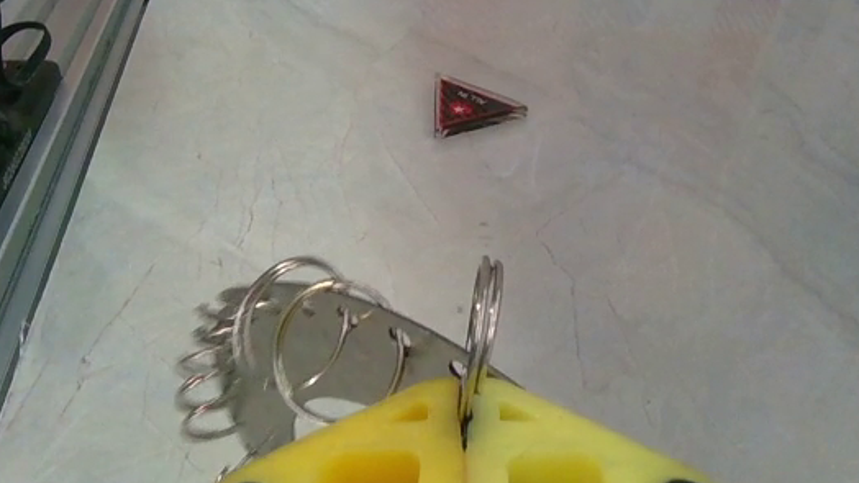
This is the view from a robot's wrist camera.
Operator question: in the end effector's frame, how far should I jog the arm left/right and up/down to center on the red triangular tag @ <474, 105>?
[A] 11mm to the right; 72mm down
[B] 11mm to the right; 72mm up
[A]
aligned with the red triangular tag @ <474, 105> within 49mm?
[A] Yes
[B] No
[B]
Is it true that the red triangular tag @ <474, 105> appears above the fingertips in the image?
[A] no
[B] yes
[B]
